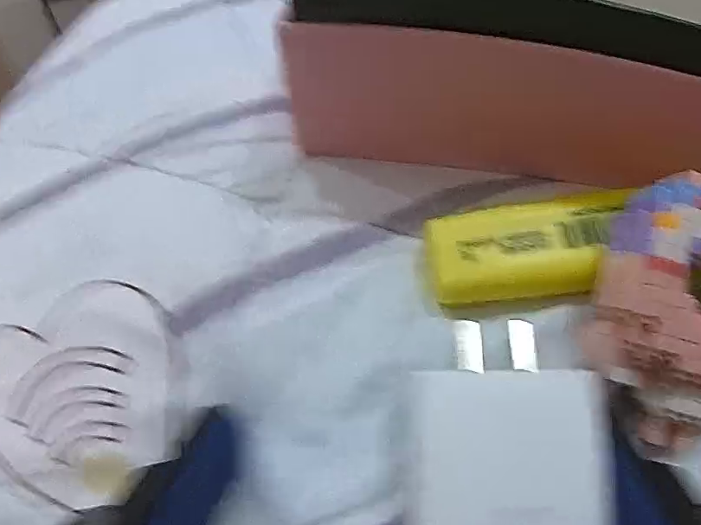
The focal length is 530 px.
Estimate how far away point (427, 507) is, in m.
0.094
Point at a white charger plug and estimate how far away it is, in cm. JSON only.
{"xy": [508, 499], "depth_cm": 9.4}
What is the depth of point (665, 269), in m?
0.103
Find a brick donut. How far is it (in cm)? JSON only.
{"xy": [694, 291], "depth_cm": 11.0}
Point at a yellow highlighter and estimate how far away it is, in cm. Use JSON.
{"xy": [512, 257], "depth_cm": 12.4}
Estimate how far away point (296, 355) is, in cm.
12.0
